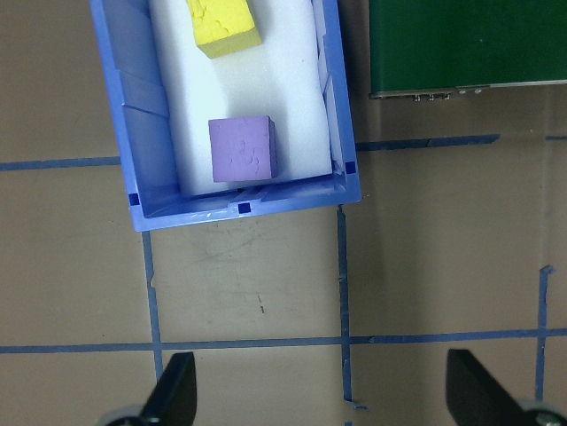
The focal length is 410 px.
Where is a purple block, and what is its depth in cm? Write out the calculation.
Location: (243, 142)
Edges: (241, 117), (245, 180)
Span in the image = √((245 − 241)² + (180 − 117)²) = 63 px
Real span ≈ 6.0 cm
Depth = focal length × real span / span in the image = 410 × 6.0 / 63 = 39.0 cm
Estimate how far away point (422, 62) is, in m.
0.395
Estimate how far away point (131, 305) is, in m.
0.524
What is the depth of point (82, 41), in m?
0.479
